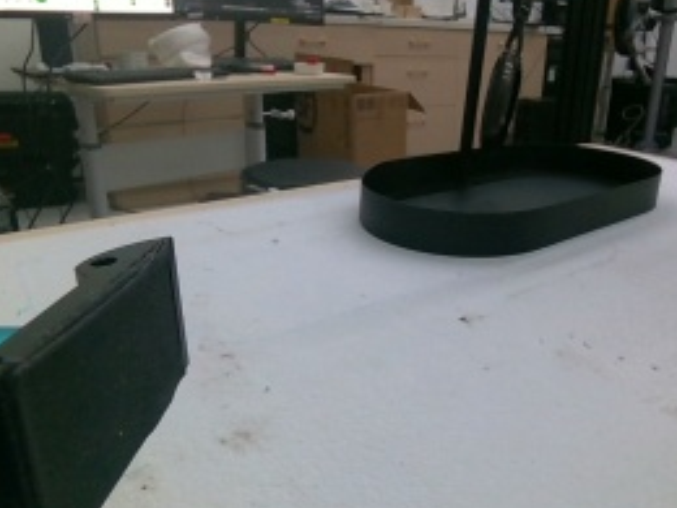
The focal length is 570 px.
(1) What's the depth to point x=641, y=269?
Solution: Its depth is about 33.5 centimeters.
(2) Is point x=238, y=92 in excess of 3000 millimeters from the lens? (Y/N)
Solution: N
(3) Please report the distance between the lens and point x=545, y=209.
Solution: Approximately 36.0 centimeters.
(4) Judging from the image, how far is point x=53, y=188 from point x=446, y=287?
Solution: About 253.6 centimeters, straight-line.
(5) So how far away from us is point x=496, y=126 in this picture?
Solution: Looks like 49.2 centimeters.
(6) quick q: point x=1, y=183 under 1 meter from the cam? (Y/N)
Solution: N
